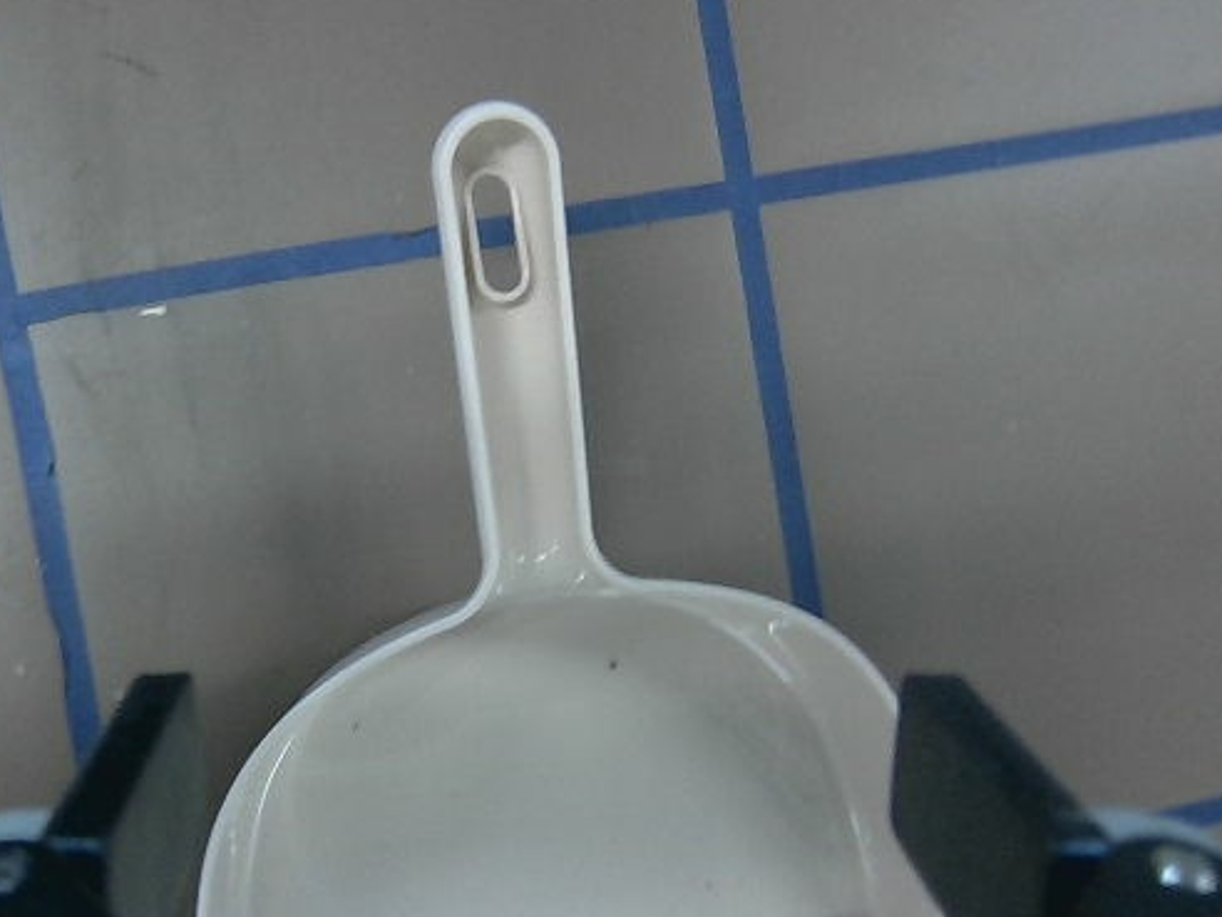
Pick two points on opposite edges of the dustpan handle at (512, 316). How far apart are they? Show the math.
Real size: about 15.1 cm
Edges: (489, 103), (541, 582)
Apparent size = sqrt((541 - 489)^2 + (582 - 103)^2) = 482 px
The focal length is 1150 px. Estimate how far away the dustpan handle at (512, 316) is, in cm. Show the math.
Depth = focal length * real size / apparent size = 1150 * 15.1 / 482 = 36.0 cm
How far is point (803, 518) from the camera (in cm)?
37.6
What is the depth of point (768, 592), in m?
0.376
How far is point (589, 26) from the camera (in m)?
0.372
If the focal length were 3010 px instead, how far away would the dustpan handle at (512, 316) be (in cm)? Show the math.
Depth = focal length * real size / apparent size = 3010 * 15.1 / 482 = 94.3 cm
